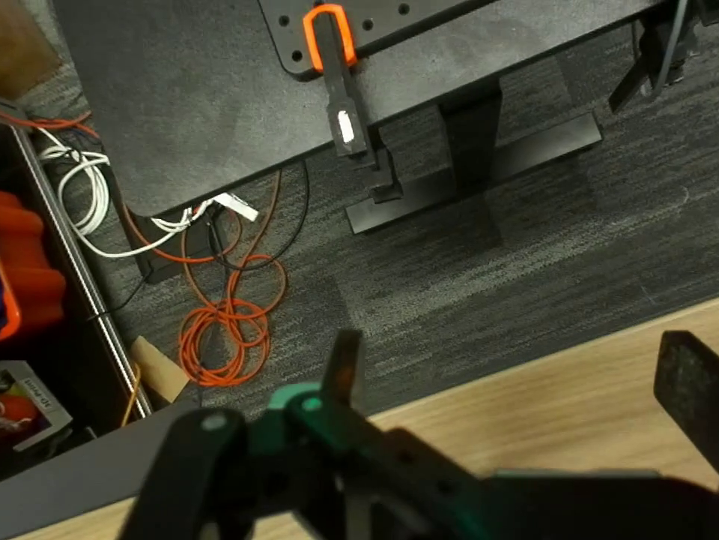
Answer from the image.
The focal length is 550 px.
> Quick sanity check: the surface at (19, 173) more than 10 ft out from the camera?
no
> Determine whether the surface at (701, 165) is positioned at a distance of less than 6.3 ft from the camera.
yes
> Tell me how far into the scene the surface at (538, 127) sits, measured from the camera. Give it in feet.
approx. 4.2 ft
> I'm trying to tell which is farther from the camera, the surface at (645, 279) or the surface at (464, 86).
the surface at (645, 279)
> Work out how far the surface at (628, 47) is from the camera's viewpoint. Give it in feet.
approx. 4.1 ft
